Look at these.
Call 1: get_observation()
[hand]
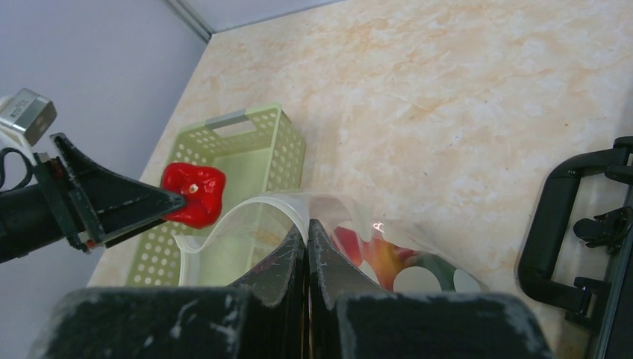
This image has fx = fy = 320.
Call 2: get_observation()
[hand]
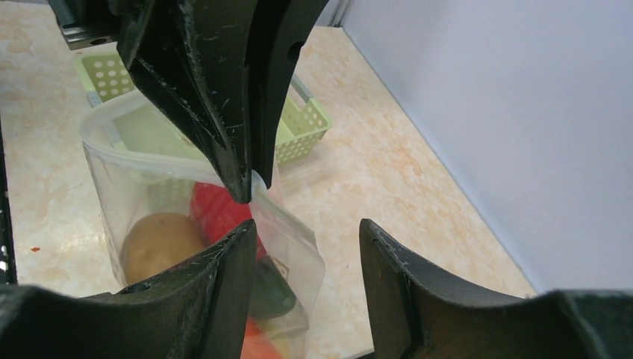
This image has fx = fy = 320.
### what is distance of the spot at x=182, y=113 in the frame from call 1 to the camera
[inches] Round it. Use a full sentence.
The camera sees the spot at x=182, y=113 in the frame from call 1 at a depth of 28 inches.

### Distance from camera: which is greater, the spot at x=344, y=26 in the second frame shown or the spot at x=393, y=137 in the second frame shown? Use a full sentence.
Of the spot at x=344, y=26 in the second frame shown and the spot at x=393, y=137 in the second frame shown, the camera is farther from the spot at x=344, y=26 in the second frame shown.

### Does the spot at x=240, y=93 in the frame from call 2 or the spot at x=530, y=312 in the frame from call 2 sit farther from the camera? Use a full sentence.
Of the spot at x=240, y=93 in the frame from call 2 and the spot at x=530, y=312 in the frame from call 2, the more remote from the camera is the spot at x=240, y=93 in the frame from call 2.

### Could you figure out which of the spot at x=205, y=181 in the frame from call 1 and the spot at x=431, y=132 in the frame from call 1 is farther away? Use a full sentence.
Of the spot at x=205, y=181 in the frame from call 1 and the spot at x=431, y=132 in the frame from call 1, the one with the larger depth is the spot at x=431, y=132 in the frame from call 1.

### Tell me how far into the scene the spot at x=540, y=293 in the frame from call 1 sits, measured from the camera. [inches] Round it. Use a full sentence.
Measured from the camera, the spot at x=540, y=293 in the frame from call 1 is 10 inches away.

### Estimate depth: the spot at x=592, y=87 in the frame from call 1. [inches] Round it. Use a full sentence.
The z-distance from the camera to the spot at x=592, y=87 in the frame from call 1 is 13 inches.

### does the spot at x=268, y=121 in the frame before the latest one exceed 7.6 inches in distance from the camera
Yes

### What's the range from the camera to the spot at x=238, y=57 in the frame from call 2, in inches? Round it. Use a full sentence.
The distance between the lens and the spot at x=238, y=57 in the frame from call 2 is 4 inches.

